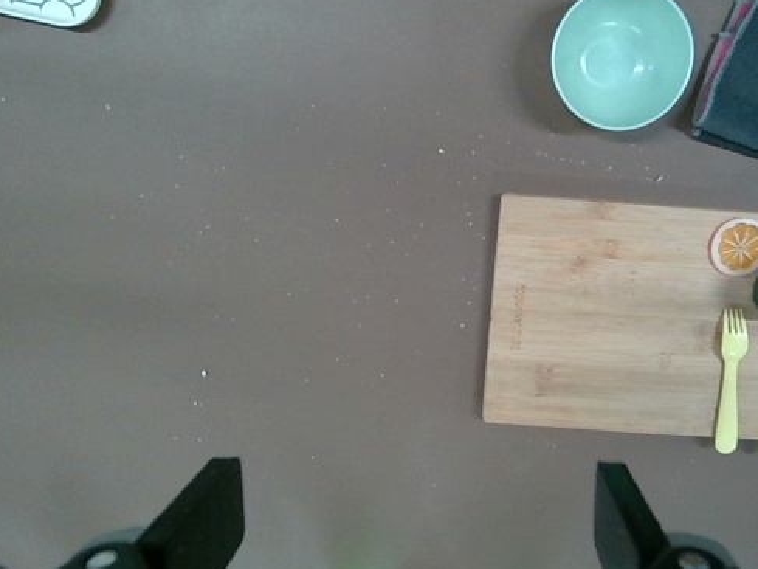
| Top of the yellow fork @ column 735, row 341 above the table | 2.4 cm |
